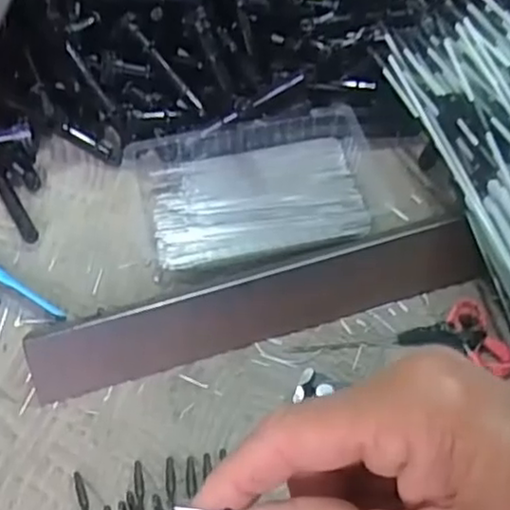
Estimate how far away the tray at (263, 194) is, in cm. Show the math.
Endpoints: (143, 196), (365, 146)
True span ~ 13.9 cm
Apparent span = sqrt((365 - 143)**2 + (196 - 146)**2) = 228 px
Focal length ~ 690 px
Depth = focal length * true span / apparent span = 690 * 13.9 / 228 = 42.1 cm
